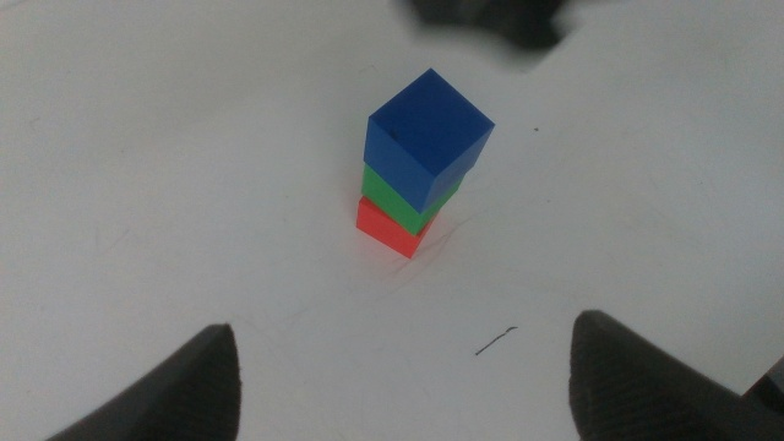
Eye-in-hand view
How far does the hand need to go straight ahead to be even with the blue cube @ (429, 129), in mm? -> 197 mm.
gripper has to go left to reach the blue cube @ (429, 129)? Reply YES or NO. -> NO.
